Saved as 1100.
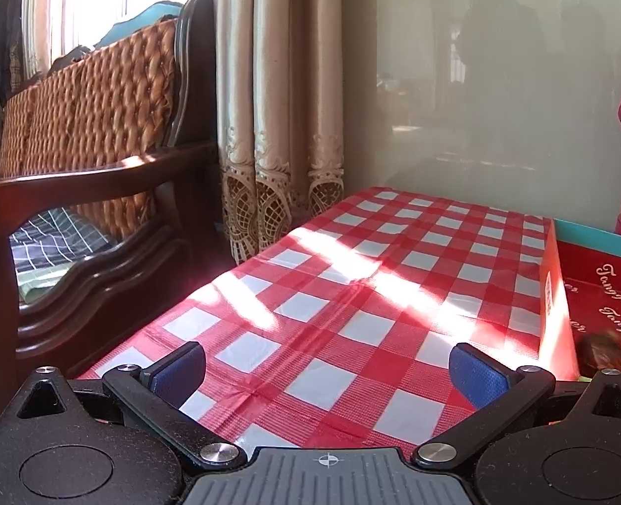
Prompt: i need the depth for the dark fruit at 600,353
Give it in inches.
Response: 8.1

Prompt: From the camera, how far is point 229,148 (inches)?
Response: 23.0

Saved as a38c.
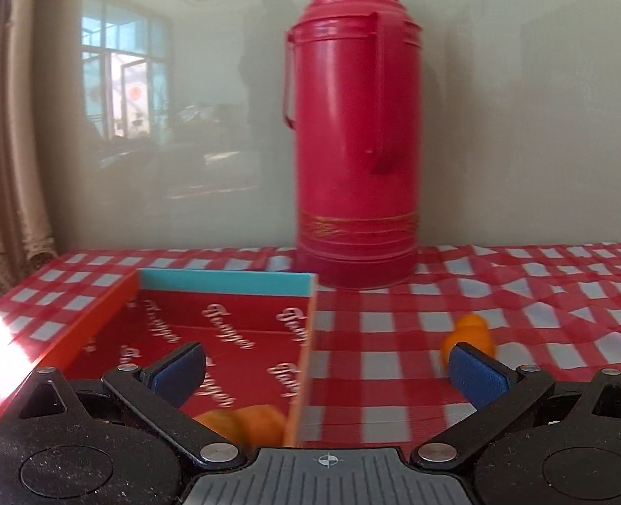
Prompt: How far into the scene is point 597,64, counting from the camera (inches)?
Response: 15.9

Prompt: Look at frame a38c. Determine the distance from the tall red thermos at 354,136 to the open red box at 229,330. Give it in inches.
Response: 8.6

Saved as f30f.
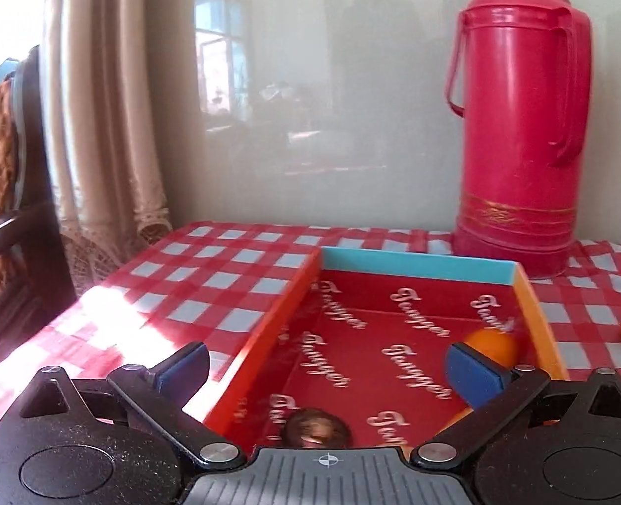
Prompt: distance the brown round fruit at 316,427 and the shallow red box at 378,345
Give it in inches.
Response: 4.4

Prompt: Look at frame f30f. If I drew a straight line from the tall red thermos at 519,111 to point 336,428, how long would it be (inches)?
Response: 12.7

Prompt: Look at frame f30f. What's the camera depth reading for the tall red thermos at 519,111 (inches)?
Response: 11.8

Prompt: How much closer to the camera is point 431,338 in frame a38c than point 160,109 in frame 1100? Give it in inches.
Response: 13.0

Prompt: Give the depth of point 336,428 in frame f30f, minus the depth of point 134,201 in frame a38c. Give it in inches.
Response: -15.1

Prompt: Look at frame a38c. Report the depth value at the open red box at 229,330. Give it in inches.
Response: 12.8

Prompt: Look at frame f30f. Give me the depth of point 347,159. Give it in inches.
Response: 20.7

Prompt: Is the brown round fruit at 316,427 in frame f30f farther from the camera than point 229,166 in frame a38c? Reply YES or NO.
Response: NO

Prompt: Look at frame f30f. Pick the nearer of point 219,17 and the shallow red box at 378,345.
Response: shallow red box at 378,345

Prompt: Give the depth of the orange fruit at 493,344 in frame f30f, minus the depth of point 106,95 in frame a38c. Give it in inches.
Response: -11.2

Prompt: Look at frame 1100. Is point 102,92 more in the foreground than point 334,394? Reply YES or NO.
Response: NO

